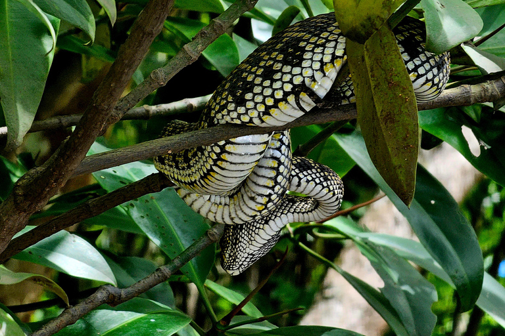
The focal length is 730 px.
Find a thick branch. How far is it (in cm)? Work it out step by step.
Pixel: (308, 119)
Edge pixels: (77, 168), (502, 86)
Apparent size = sqrt((502 - 77)^2 + (168 - 86)^2) = 433 px
True size: about 38.1 cm
Distance = focal length * true size / apparent size = 730 * 38.1 / 433 = 64.2 cm
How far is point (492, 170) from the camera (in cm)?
92.7
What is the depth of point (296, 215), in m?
0.929
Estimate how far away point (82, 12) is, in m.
0.639
